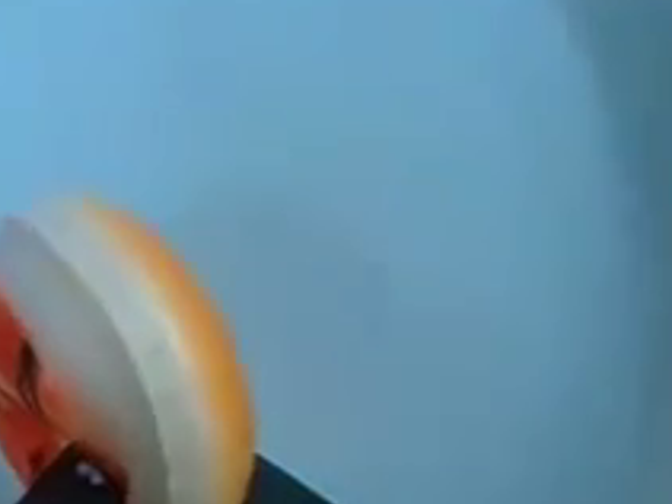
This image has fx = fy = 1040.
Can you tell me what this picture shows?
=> A rounded object with orange, whitish and red parts sits at the lower left by some dark gripper-like pieces, against a mostly plain bluish background.
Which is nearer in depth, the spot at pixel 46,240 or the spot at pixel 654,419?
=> The spot at pixel 46,240 is nearer the lens.
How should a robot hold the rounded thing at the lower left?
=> Gently, with a light, steady grip.
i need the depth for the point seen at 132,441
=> Maybe 3.5 in.
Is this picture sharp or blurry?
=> It's quite blurry, with soft edges and little fine detail.
